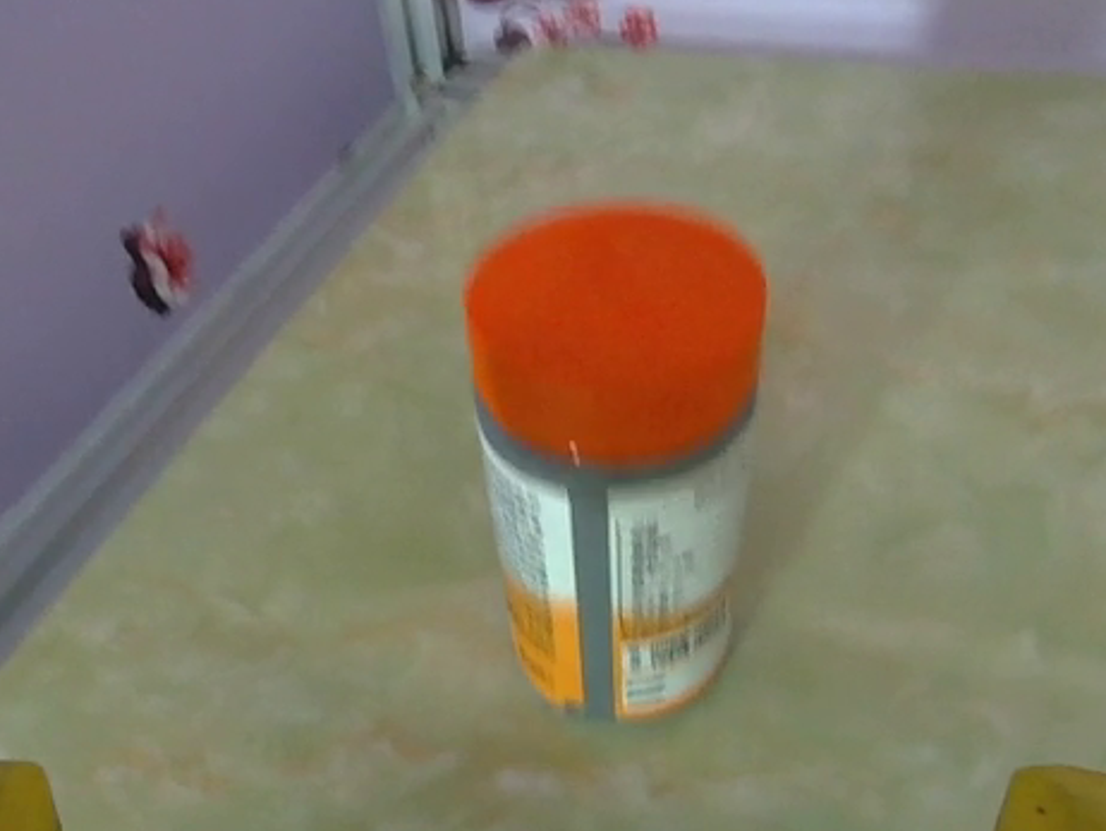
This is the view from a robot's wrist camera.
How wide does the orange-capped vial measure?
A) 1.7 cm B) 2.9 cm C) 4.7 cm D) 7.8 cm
C

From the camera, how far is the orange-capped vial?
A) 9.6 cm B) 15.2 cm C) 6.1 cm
B

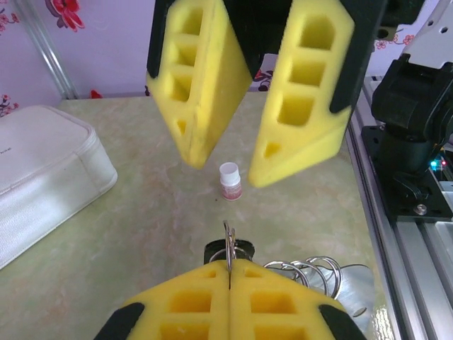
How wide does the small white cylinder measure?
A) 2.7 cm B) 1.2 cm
A

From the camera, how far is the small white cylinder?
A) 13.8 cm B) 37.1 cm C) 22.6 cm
B

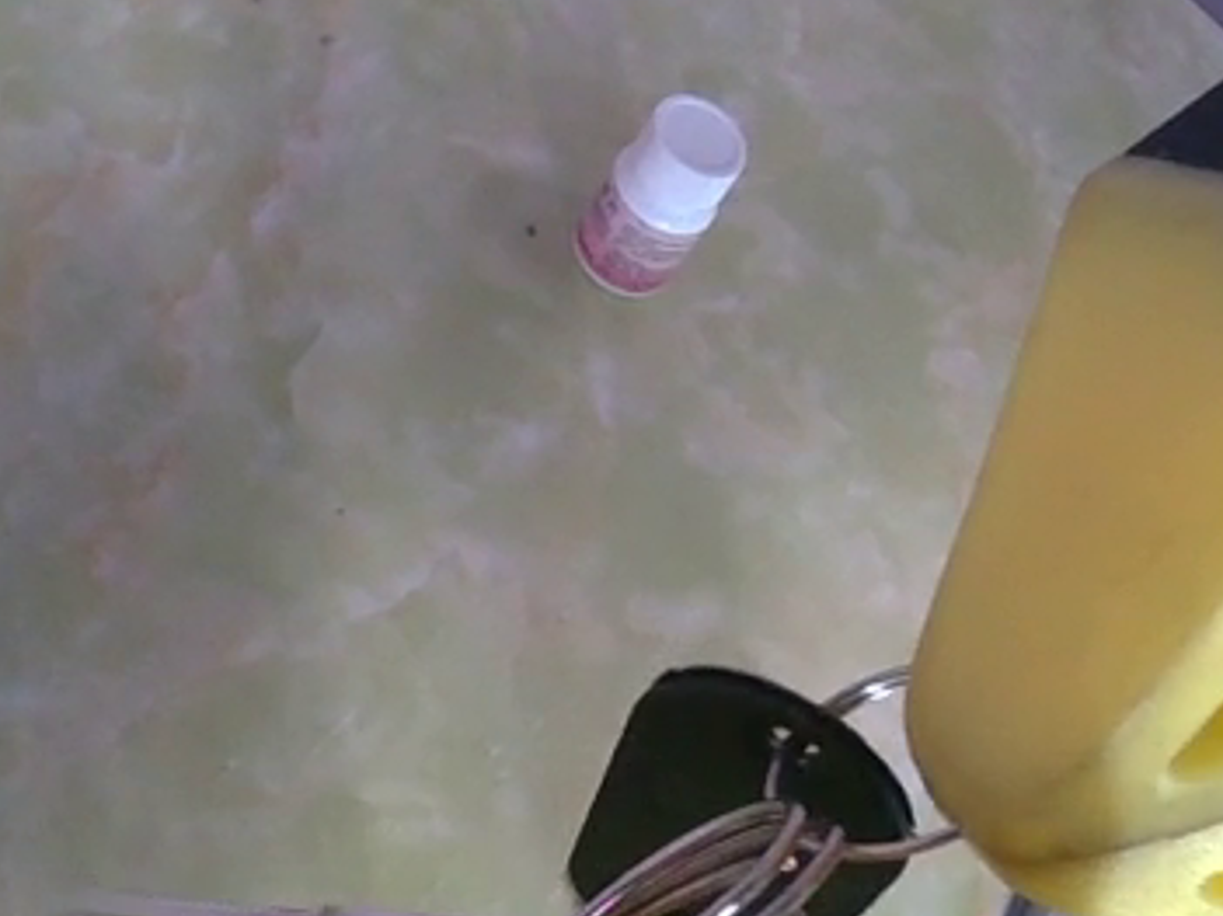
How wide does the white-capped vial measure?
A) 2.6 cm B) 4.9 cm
A

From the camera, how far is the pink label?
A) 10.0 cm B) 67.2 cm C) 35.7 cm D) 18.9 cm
C

